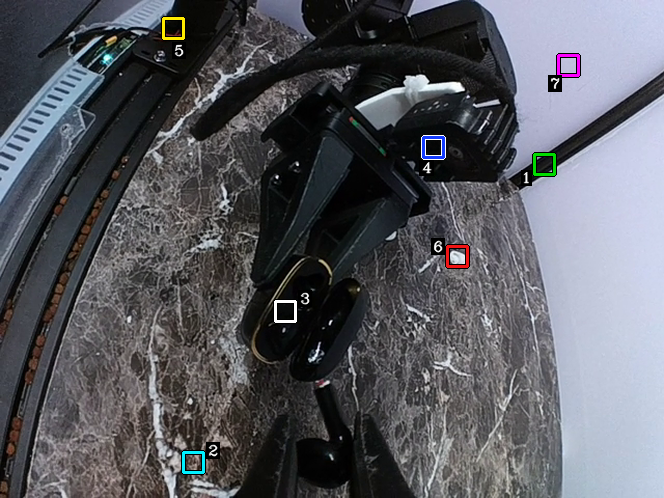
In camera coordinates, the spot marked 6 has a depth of 45.8 cm.
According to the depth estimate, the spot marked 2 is 20.2 cm from the camera.
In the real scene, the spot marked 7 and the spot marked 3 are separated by 74.2 cm, point to point.
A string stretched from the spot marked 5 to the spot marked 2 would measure 44.1 cm.
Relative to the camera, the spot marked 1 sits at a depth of 72.5 cm.
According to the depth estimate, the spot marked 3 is 15.4 cm from the camera.
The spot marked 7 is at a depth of 52.6 cm.
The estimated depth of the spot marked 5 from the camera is 34.3 cm.
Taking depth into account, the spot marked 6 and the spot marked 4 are 34.6 cm apart.
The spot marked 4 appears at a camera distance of 14.3 cm.
